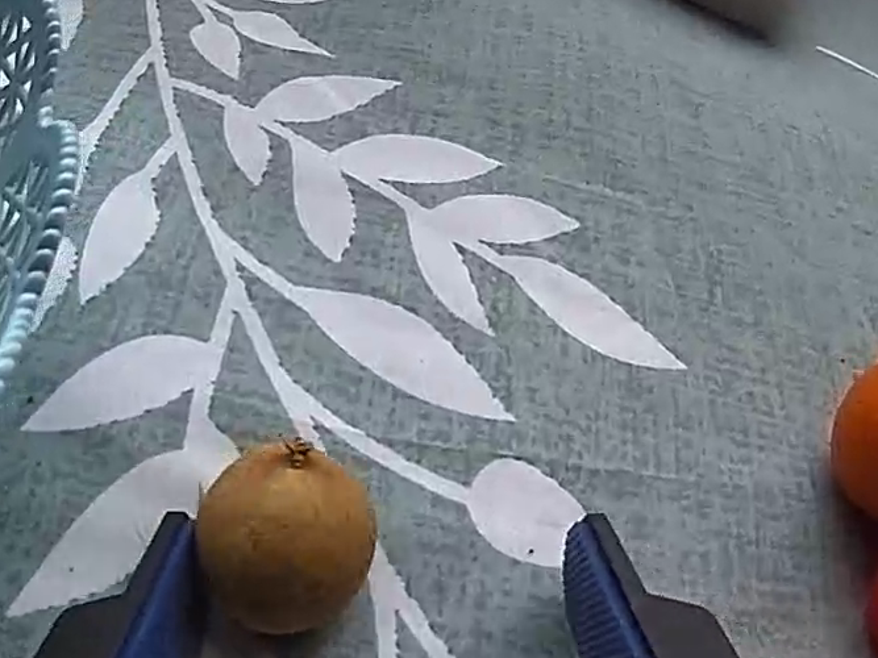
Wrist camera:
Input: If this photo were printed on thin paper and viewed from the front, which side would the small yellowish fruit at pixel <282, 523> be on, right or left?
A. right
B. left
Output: B.
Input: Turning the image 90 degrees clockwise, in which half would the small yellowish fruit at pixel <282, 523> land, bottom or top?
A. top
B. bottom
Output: A.
